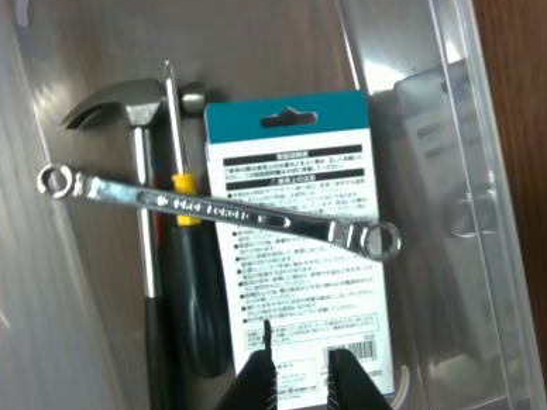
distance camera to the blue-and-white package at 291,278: 8 in
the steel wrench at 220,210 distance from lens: 8 in
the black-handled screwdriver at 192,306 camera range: 9 in
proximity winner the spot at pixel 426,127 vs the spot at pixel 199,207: the spot at pixel 199,207
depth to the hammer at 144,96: 9 in
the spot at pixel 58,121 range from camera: 9 in
